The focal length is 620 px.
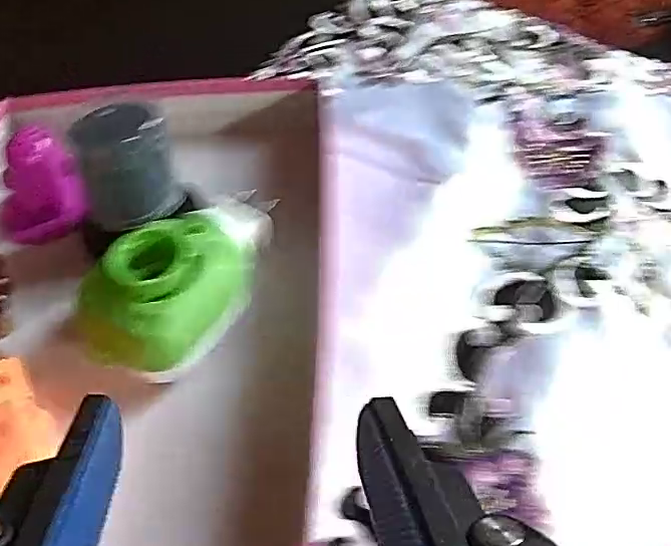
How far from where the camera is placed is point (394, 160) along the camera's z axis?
0.309 m

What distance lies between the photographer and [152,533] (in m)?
0.185

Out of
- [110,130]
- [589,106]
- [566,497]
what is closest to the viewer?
[566,497]

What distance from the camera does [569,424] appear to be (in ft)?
0.711

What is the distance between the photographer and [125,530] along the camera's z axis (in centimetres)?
18.4

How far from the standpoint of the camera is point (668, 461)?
20.8cm

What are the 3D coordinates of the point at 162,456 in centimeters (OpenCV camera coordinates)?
(-5.9, 6.5, 20.3)

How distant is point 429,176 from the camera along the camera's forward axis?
30.0 cm

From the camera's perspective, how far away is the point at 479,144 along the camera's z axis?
322 mm

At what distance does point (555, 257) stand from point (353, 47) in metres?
0.195

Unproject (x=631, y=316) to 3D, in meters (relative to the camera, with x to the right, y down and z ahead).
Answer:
(0.132, 0.020, 0.250)

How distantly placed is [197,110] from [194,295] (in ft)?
0.471

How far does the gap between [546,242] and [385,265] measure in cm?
8.1

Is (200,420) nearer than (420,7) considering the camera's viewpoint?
Yes

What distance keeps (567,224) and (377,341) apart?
0.387 ft

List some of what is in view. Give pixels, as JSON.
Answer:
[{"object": "lace cloth", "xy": [643, 250]}]

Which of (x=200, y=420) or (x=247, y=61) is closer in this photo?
(x=200, y=420)

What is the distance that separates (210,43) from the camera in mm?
397
